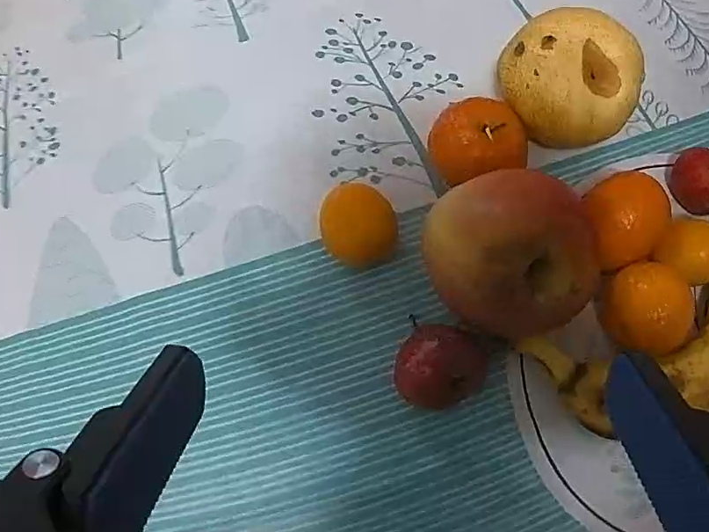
Operator: Tell me if the red apple at (506, 243) would slide into a 30 millimetres opening without touching the sides.
Robot: No.
Operator: Which is nearer to the camera, would you say: the red apple at (506, 243) or the yellow fruit at (691, 247)?
Robot: Of the red apple at (506, 243) and the yellow fruit at (691, 247), the shallower in depth is the red apple.
Operator: Range to the small dark red fruit at (443, 362)? No need to be exact.
Robot: The small dark red fruit at (443, 362) sits 191 millimetres from the camera.
